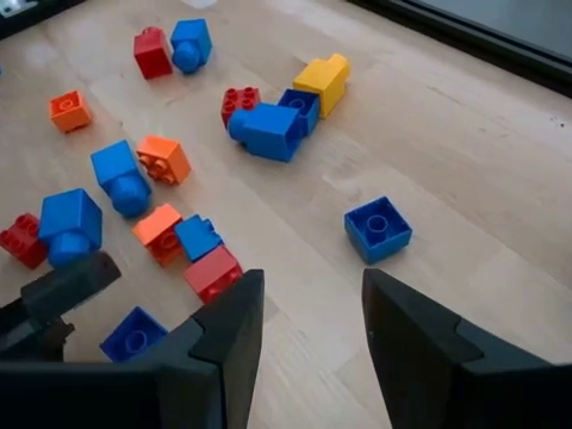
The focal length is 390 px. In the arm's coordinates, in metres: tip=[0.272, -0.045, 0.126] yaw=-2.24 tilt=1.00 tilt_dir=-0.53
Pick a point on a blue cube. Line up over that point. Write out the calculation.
Blue cube: at (378, 230)
Where the gripper would land: (343, 387)
Gap right in the picture ≈ 0.032 m
Gap up in the picture ≈ 0.089 m
Picture right, in the arm's axes = (cos(yaw), sin(yaw)) = (cos(-2.24), sin(-2.24)) = (-0.620, -0.784)
Picture up, in the arm's axes = (-sin(yaw), cos(yaw)) = (0.784, -0.620)
Move = gap right · picture right + gap up · picture up = 0.032 · (-0.620, -0.784) + 0.089 · (0.784, -0.620) = (0.050, -0.080) m
Target = tip + move = (0.272, -0.045) + (0.050, -0.080) = (0.322, -0.125) m
Distance to move = √(0.050² + (-0.080)²) = 0.094 m
Lined up to begin with (within 0.02 m)? 0.094 ≥ 0.02, so no
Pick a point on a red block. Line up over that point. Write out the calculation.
Red block: at (150, 48)
Where the gripper would land: (343, 387)
Gap right in the picture ≈ -0.163 m
Gap up in the picture ≈ 0.324 m
Picture right, in the arm's axes = (cos(yaw), sin(yaw)) = (cos(-2.24), sin(-2.24)) = (-0.620, -0.784)
Picture up, in the arm's axes = (-sin(yaw), cos(yaw)) = (0.784, -0.620)
Move = gap right · picture right + gap up · picture up = -0.163 · (-0.620, -0.784) + 0.324 · (0.784, -0.620) = (0.355, -0.073) m
Target = tip + move = (0.272, -0.045) + (0.355, -0.073) = (0.627, -0.118) m
Distance to move = √(0.355² + (-0.073)²) = 0.362 m
Lined up to begin with (within 0.02 m)? 0.362 ≥ 0.02, so no
